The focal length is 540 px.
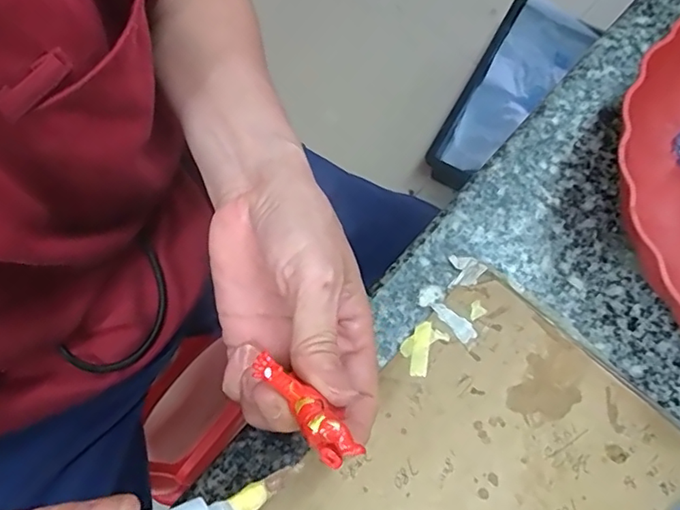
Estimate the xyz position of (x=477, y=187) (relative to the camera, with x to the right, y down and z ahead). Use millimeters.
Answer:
(77, -37, 300)

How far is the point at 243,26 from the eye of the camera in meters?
0.312

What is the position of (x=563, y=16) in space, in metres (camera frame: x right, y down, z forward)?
(0.462, -0.492, 1.107)

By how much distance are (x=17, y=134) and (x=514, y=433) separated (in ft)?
0.800

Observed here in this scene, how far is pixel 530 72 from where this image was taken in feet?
3.551

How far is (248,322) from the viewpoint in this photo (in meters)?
0.244

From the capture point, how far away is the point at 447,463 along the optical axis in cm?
25.0

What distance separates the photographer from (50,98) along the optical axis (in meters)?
0.198

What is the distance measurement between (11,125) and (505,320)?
0.228 m

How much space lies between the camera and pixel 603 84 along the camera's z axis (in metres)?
0.320

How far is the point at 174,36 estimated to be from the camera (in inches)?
11.76

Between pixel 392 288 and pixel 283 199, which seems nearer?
pixel 283 199

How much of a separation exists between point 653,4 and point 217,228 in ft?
1.007

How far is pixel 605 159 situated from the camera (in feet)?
1.000

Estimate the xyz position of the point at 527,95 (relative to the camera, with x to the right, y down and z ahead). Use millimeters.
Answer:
(375, -319, 1076)

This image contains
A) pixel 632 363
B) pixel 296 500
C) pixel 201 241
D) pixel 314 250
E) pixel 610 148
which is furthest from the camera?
pixel 201 241

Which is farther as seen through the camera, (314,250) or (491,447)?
(491,447)

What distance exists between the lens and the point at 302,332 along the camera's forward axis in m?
0.215

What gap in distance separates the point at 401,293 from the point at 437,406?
0.059m

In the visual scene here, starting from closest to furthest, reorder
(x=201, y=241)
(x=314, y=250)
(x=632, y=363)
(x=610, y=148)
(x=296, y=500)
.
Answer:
(x=314, y=250), (x=296, y=500), (x=632, y=363), (x=610, y=148), (x=201, y=241)

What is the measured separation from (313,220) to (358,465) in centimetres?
11.6

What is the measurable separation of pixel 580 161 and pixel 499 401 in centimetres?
14.5

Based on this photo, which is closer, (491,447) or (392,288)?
(491,447)
